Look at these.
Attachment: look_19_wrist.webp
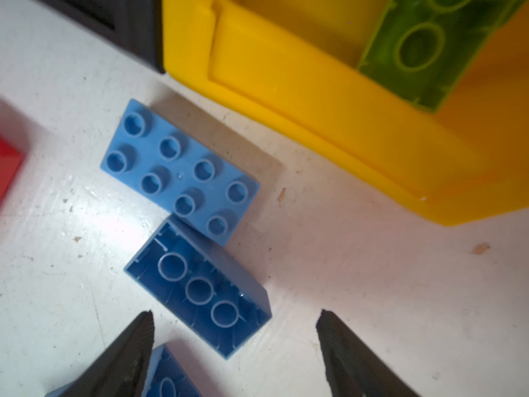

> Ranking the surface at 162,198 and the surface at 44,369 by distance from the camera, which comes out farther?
surface at 44,369
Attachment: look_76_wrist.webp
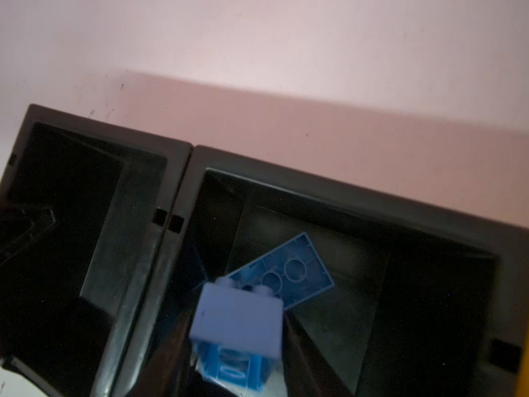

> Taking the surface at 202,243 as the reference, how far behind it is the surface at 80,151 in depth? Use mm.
40
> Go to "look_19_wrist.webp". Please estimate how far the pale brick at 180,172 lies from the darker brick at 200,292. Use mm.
54
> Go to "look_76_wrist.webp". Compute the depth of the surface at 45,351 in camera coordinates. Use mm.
150
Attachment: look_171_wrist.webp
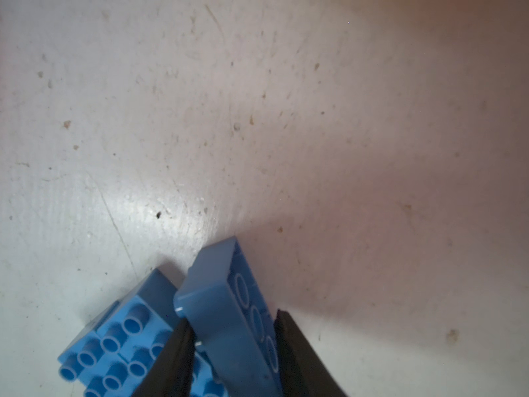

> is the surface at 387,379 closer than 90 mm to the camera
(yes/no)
No
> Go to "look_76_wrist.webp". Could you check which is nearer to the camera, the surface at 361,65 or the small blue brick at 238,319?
small blue brick at 238,319
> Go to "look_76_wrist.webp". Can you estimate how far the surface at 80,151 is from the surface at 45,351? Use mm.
148
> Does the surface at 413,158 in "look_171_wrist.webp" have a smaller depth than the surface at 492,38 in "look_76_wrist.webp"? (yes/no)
Yes
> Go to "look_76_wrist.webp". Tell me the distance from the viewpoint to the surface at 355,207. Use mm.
92
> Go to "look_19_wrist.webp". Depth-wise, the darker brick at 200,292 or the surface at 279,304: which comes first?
darker brick at 200,292
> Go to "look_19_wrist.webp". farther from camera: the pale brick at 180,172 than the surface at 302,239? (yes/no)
No
